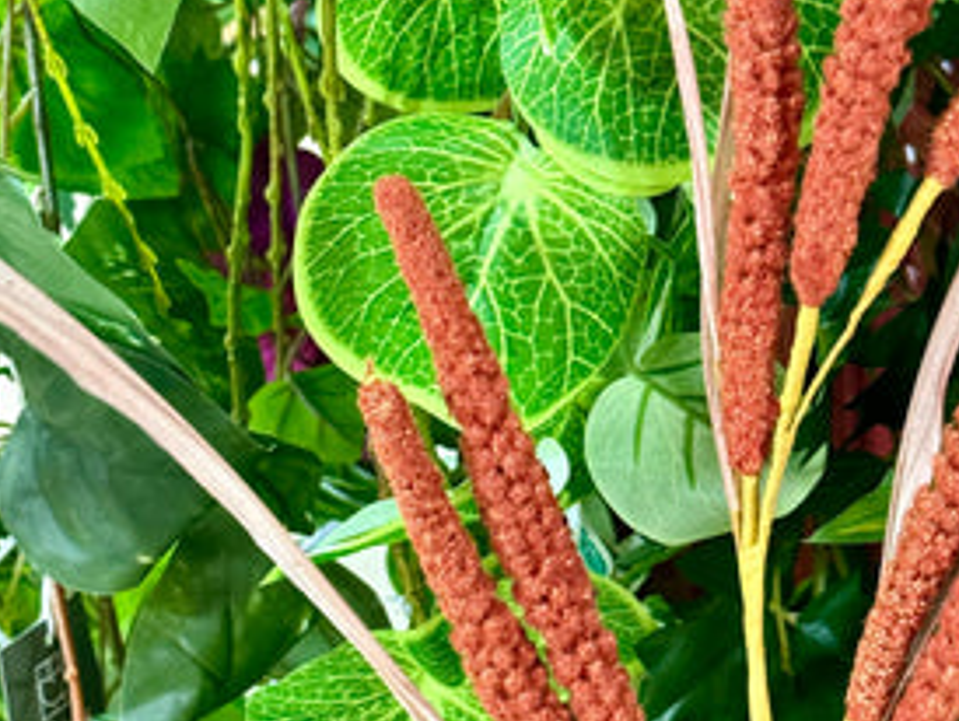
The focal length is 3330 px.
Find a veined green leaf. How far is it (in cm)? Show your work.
Location: (498, 250)
Edges: (302, 222), (631, 295)
Apparent span = sqrt((631 - 302)^2 + (295 - 222)^2) = 337 px
Physical span ≈ 9.3 cm
Distance from the camera = focal length * physical span / apparent span = 3330 * 9.3 / 337 = 91.9 cm
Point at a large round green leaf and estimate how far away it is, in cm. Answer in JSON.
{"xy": [624, 33], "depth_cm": 89.3}
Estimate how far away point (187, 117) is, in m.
1.152
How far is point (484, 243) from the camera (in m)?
0.914
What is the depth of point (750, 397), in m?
0.802
